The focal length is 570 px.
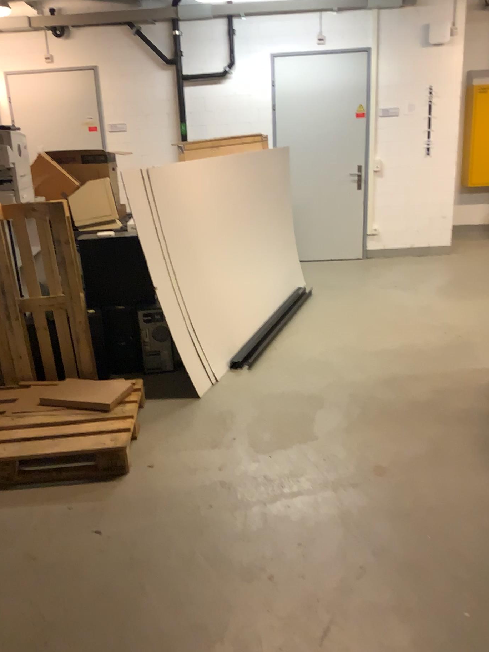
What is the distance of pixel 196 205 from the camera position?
12.8ft

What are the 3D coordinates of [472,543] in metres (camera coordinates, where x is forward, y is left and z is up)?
(2.13, -0.85, -0.81)

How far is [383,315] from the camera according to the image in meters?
4.72

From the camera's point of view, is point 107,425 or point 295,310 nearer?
point 107,425

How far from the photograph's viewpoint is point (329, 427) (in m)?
3.00

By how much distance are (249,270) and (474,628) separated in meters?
3.23

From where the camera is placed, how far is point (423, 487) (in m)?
2.47

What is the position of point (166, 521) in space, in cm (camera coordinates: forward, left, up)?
(233, 32, -80)

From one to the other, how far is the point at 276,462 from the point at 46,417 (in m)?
1.20

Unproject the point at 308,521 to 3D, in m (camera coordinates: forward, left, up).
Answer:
(2.29, -0.26, -0.78)

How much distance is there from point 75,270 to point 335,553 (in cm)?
219

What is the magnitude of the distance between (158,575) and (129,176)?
224 centimetres

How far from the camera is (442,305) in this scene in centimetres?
494

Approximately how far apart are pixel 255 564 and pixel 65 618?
26.3 inches

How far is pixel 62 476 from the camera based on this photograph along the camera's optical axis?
265 centimetres

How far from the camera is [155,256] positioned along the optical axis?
11.0 ft

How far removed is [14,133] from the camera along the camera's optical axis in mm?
3589

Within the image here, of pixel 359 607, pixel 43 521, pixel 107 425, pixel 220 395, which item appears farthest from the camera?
pixel 220 395

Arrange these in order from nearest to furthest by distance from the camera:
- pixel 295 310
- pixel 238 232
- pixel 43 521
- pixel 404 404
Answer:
pixel 43 521 → pixel 404 404 → pixel 238 232 → pixel 295 310

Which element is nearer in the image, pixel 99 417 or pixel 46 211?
pixel 99 417

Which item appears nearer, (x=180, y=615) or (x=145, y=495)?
(x=180, y=615)

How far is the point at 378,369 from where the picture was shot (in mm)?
3696

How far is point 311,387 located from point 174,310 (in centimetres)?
96
